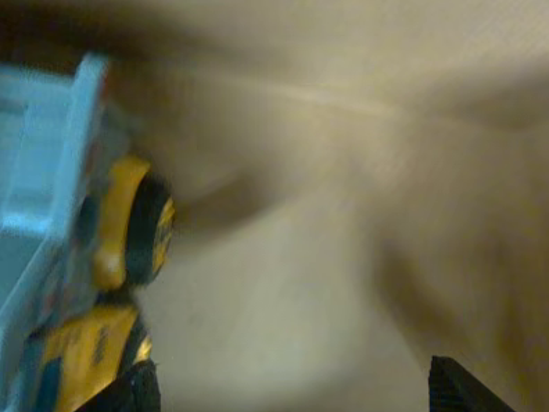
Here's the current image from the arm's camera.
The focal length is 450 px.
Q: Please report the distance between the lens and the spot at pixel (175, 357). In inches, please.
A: about 6.0in
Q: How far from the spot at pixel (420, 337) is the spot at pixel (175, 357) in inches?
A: about 3.3in
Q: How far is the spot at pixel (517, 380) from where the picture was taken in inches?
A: about 6.0in
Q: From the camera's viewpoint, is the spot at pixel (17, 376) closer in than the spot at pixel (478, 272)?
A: yep
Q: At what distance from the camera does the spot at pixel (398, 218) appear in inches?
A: about 6.1in
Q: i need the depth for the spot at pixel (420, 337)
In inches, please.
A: about 6.1in
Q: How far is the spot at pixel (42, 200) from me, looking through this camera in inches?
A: about 3.6in
